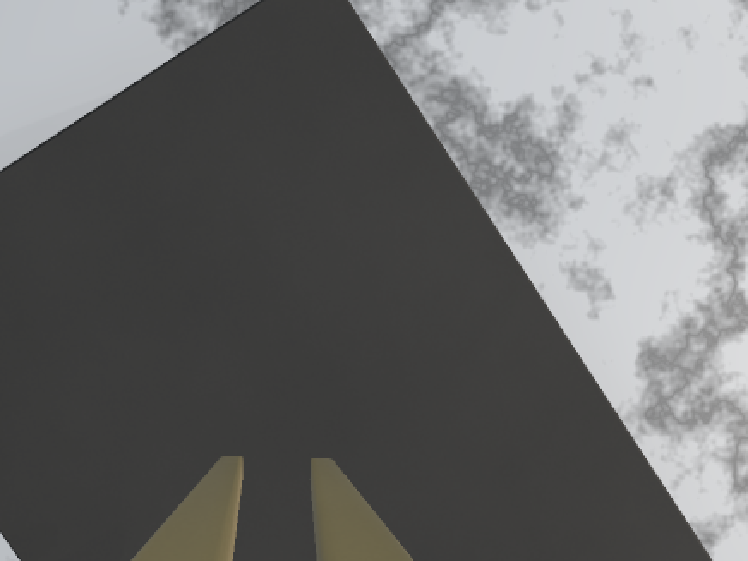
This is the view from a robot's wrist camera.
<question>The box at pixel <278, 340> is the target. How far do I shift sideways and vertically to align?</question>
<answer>0.000 m right, 0.019 m up</answer>
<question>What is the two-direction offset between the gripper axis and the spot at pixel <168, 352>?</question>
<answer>0.026 m left, 0.016 m up</answer>
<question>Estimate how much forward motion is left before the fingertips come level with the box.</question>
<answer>0.027 m</answer>
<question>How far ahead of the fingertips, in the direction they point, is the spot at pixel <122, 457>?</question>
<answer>0.024 m</answer>
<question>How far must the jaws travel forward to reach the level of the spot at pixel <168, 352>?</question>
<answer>0.025 m</answer>
